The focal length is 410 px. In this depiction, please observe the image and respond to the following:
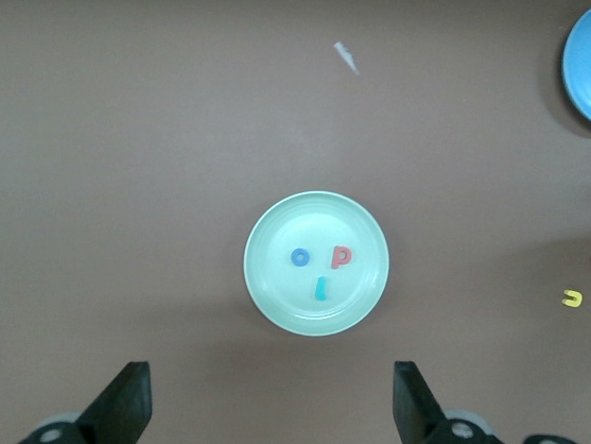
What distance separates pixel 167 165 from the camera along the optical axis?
1.865 feet

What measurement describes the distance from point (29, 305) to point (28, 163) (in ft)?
0.638

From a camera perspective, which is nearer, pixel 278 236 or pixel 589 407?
pixel 278 236

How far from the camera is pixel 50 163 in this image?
0.559 m

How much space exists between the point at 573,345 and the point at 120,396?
2.270 ft

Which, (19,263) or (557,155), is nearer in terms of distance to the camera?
(19,263)

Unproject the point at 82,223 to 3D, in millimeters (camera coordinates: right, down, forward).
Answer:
(-293, 2, 564)

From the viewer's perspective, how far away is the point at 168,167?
569 millimetres

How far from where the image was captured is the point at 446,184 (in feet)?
1.947

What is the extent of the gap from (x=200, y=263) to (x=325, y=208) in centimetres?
19.1

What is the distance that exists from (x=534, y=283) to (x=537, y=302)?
2.9 centimetres

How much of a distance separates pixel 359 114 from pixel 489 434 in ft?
1.715

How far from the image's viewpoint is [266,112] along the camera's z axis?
574mm

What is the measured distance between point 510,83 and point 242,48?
39.3cm

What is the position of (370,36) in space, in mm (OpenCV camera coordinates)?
(107, -264, 578)

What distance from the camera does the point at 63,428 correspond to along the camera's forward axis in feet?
0.354

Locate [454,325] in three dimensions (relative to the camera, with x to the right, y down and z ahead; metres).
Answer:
(0.234, 0.152, 0.602)

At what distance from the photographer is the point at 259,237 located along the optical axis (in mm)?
564

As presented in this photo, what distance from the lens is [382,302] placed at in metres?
0.594

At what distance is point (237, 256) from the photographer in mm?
579
